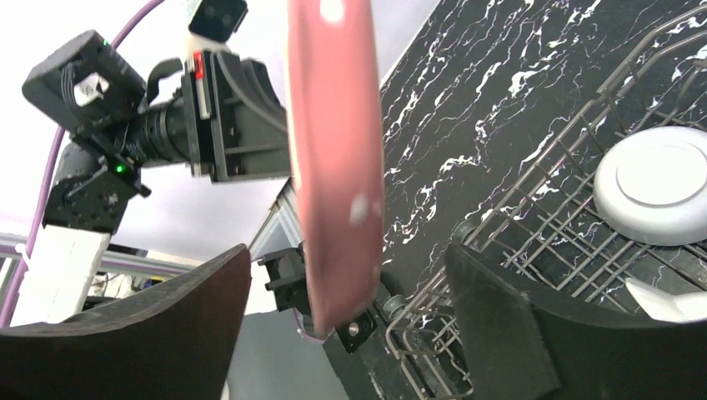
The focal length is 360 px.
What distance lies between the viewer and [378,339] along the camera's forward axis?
544mm

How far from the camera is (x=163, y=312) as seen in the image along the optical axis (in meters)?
0.08

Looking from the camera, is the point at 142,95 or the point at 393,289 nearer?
the point at 142,95

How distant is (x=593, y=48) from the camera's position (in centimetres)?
44.1

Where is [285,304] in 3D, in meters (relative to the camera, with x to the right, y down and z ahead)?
(-0.100, 0.147, 0.525)

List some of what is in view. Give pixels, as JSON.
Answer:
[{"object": "plate", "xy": [334, 167]}]

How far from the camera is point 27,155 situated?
586 millimetres

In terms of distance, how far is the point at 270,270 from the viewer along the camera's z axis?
0.53 meters

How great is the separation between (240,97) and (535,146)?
370mm

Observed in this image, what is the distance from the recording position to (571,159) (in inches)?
16.36

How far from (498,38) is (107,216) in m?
0.56

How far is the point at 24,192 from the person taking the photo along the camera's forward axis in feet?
2.02

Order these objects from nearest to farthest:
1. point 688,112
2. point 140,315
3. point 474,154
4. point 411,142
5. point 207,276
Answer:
1. point 140,315
2. point 207,276
3. point 688,112
4. point 474,154
5. point 411,142

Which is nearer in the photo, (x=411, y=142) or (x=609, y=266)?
(x=609, y=266)

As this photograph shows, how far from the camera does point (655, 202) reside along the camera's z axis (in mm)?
301

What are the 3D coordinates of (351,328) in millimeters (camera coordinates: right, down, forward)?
(-4, 200, 577)

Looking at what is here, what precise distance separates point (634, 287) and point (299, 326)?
1.782 ft

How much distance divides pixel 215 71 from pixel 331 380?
501 millimetres
